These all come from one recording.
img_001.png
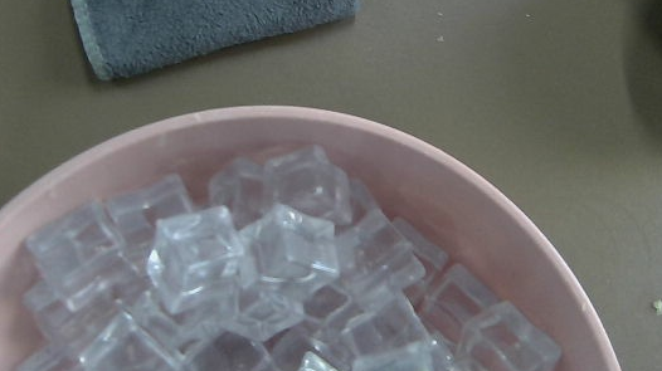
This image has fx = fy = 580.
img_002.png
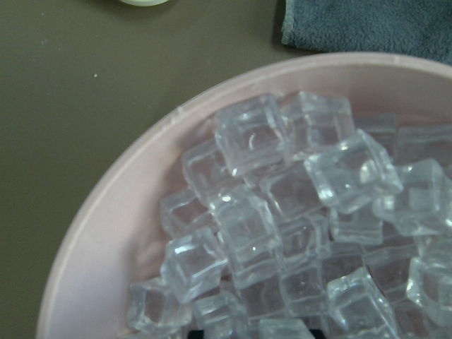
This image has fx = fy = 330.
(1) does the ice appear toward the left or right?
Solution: right
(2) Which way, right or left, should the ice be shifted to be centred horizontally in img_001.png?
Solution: right
